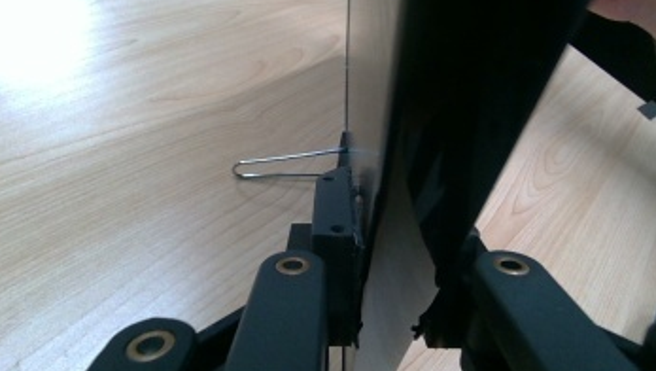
(1) If you stretched a string from pixel [203, 154] straight to the panda board at [462, 91], how long would it be? Answer in mm.
Solution: about 238 mm
(2) What distance is pixel [258, 228] from the camera at? Answer in mm.
Solution: about 247 mm
(3) Which has more distance from the camera: the panda board at [462, 91] or pixel [350, 260]?
Solution: pixel [350, 260]
(4) Can you tell how far pixel [214, 8] is from the camera? Answer in mm.
Solution: about 356 mm
(5) Check whether the distance from the camera to pixel [203, 154] is below 100 mm. (yes/no)
Solution: no
